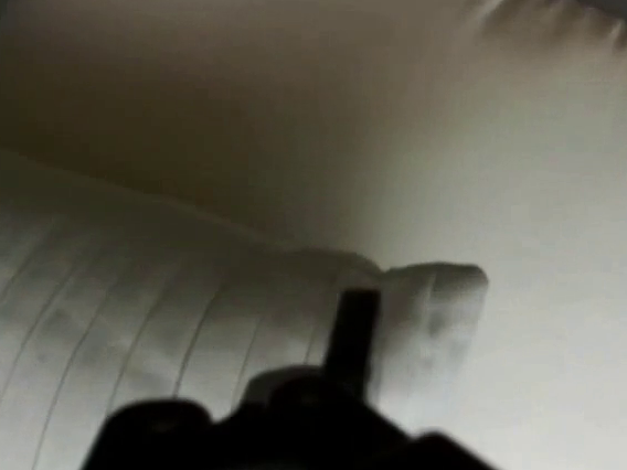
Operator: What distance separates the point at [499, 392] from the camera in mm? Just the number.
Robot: 288
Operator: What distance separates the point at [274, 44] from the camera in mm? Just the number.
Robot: 303
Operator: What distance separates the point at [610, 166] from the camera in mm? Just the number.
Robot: 286
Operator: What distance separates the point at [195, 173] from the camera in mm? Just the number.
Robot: 304
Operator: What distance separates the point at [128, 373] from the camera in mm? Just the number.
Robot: 179
